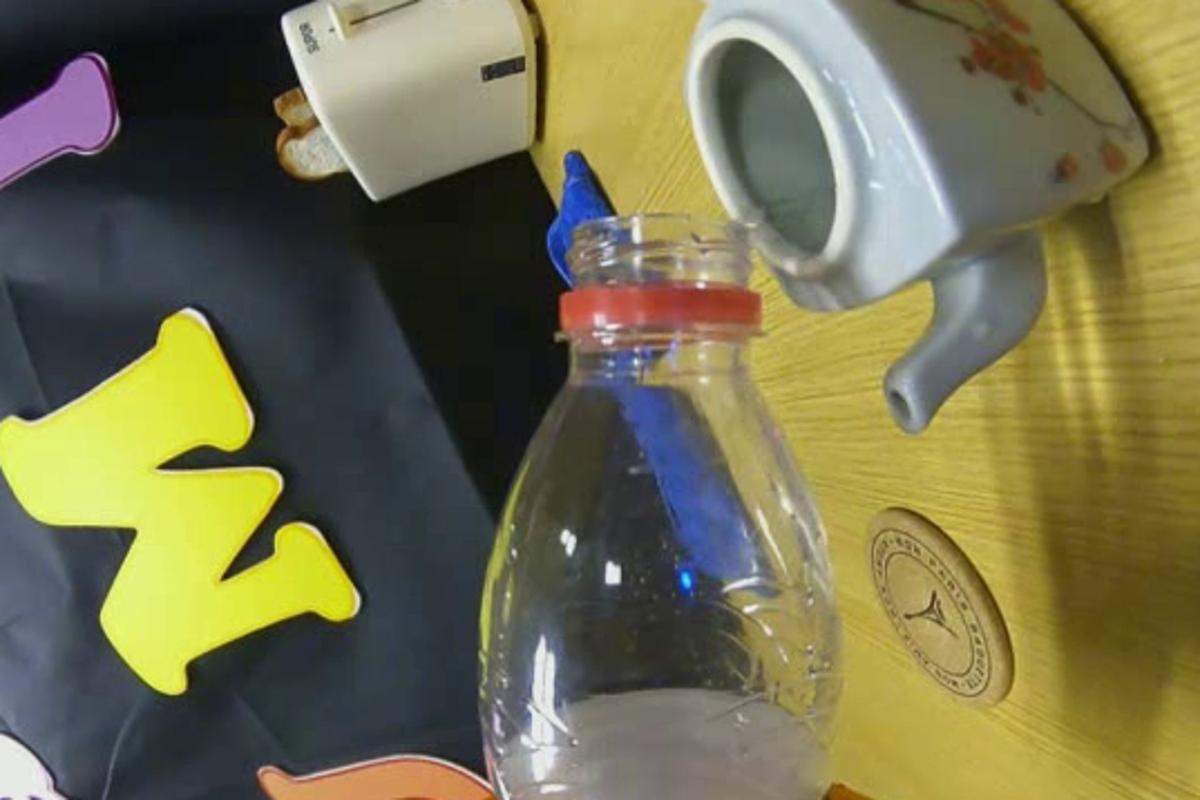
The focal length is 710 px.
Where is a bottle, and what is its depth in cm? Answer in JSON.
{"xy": [658, 584], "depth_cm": 9.0}
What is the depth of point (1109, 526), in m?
0.180
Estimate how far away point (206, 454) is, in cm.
51.9
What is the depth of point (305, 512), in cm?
54.7
